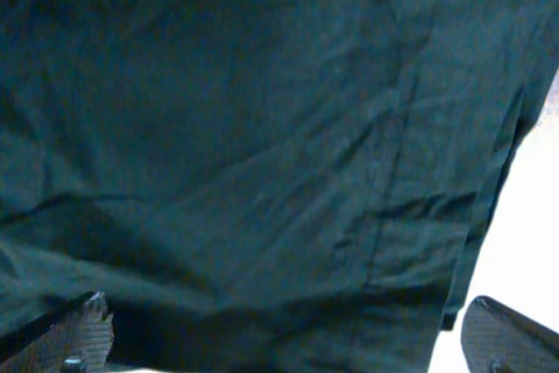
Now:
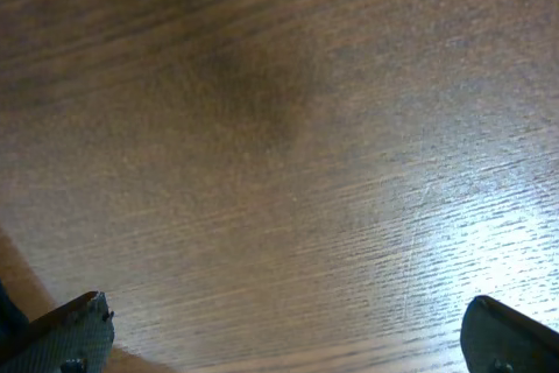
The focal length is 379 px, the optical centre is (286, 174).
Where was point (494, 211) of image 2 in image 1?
out of view
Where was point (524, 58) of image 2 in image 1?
out of view
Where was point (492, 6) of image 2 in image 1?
out of view
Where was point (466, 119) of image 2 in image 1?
out of view
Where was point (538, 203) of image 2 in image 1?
out of view
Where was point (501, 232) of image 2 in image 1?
out of view
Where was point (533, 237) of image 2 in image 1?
out of view
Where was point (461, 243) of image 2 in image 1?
out of view
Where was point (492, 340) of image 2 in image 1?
on the gripper
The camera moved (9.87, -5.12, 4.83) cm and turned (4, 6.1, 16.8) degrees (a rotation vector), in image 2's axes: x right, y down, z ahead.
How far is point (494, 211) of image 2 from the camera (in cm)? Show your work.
Same point in image 1: out of view, so can't triangulate
Depth by eye: about 16.2 cm
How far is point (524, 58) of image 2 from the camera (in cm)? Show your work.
Same point in image 1: out of view, so can't triangulate
Depth by eye: about 14.4 cm
